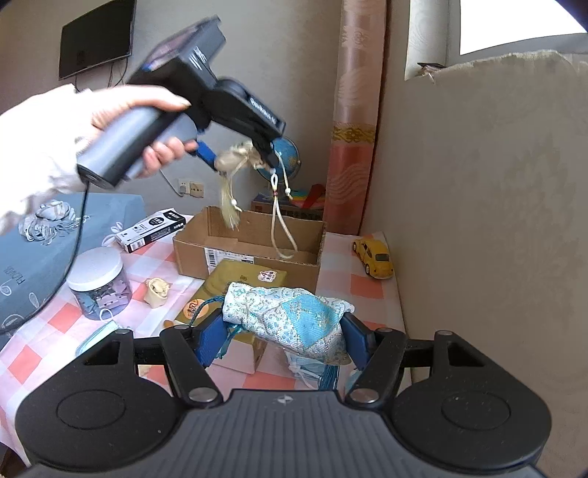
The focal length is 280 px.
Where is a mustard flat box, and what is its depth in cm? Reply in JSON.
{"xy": [244, 271], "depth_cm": 35.4}
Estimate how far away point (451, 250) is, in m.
0.267
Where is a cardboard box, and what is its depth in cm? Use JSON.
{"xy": [250, 239], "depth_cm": 51.9}
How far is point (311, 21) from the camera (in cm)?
93.3
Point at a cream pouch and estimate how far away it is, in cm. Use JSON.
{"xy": [235, 158], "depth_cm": 32.5}
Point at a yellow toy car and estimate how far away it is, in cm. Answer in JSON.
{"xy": [373, 256], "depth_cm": 46.1}
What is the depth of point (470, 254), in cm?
22.5
